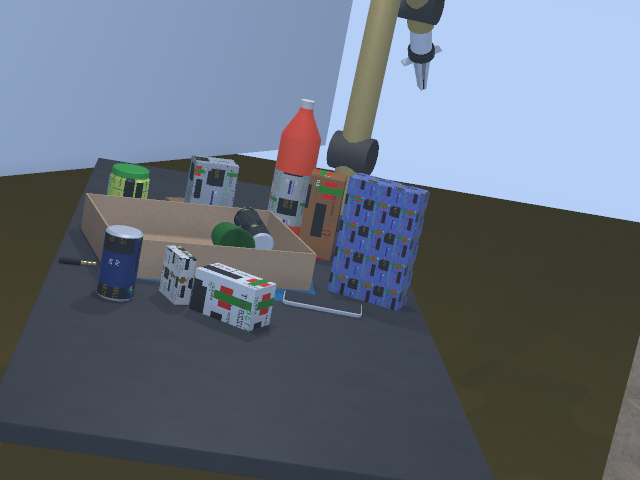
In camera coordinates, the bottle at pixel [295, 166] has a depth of 290 centimetres.
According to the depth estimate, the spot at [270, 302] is 237 centimetres from the camera.
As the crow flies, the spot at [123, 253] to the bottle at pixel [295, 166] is 66 centimetres.
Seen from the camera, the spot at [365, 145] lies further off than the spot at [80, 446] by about 128 centimetres.
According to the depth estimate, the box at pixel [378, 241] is 260 centimetres from the camera.
